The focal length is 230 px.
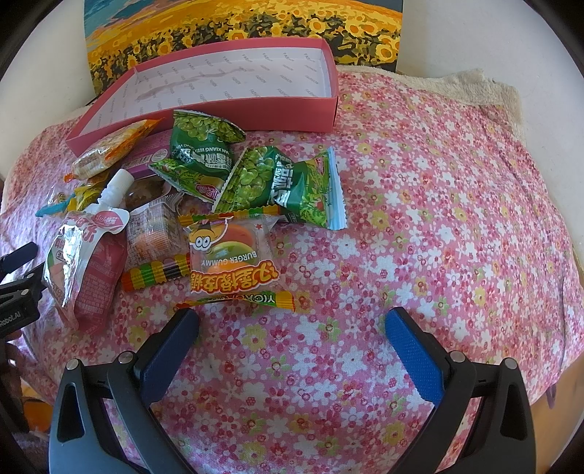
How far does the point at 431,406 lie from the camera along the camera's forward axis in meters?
0.08

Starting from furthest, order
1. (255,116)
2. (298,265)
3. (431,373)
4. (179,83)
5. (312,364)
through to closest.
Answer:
(179,83), (255,116), (298,265), (312,364), (431,373)

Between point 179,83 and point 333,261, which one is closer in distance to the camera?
point 333,261

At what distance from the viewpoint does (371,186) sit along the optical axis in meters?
0.14

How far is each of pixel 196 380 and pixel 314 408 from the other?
0.06 metres

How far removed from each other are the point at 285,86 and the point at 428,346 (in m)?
0.23

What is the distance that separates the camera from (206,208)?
129 millimetres

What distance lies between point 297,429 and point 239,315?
63 mm

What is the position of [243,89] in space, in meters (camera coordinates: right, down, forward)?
(-0.048, -0.151, 0.178)

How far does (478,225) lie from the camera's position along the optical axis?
0.12 meters

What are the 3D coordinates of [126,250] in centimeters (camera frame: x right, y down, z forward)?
(-9.1, 0.3, 9.9)

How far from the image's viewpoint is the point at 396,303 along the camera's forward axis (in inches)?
4.16

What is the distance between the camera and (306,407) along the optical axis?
0.273 feet

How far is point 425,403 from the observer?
3.11 inches

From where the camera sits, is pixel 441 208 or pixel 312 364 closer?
pixel 312 364

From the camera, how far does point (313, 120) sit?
14.3 cm

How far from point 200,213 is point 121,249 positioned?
53 millimetres
